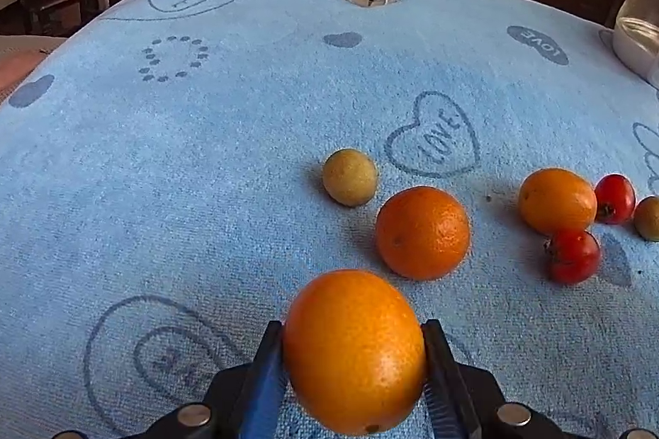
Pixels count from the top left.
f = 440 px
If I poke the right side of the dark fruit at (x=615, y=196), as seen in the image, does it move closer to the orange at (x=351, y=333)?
yes
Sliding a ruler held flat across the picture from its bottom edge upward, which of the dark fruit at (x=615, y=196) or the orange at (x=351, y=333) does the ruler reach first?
the orange
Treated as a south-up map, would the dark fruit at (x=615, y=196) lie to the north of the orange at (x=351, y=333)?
no
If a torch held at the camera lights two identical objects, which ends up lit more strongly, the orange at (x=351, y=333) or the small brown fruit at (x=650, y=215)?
the orange
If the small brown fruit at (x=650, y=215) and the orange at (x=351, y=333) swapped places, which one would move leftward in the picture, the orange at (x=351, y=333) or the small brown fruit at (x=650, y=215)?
the small brown fruit
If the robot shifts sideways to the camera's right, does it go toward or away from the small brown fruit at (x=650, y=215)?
toward
